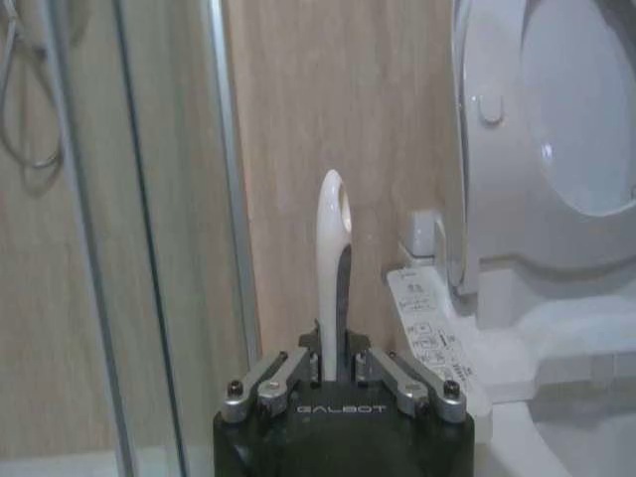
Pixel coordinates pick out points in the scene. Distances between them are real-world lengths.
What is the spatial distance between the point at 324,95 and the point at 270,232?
25.7 centimetres

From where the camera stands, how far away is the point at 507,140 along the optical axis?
0.437 metres

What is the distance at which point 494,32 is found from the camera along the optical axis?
0.443m

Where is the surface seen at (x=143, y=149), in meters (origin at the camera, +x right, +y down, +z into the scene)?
(-0.218, -0.087, 0.393)

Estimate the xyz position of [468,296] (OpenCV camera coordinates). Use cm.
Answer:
(23.6, 6.3, 51.9)

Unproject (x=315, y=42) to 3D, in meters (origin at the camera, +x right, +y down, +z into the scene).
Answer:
(-0.014, -0.328, 0.697)

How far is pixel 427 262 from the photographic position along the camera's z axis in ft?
2.103

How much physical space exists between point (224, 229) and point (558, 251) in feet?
1.933

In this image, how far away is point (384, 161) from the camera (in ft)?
2.363

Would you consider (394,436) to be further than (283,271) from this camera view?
No

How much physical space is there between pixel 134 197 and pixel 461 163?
0.419 metres

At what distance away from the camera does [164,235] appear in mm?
430

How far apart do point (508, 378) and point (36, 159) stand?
113.2cm

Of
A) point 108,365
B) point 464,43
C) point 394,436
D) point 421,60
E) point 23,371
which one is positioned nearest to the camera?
point 394,436

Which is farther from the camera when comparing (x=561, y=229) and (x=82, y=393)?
(x=82, y=393)

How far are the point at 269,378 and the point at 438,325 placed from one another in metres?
0.408

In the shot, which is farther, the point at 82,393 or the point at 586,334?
the point at 82,393

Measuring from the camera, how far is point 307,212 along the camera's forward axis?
737 mm

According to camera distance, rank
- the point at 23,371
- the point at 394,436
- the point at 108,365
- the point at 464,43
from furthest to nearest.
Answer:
1. the point at 23,371
2. the point at 464,43
3. the point at 108,365
4. the point at 394,436

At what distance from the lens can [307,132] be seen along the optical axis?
2.359 ft

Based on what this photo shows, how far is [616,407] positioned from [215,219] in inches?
28.68

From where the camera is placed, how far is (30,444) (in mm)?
931

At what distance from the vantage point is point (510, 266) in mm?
486
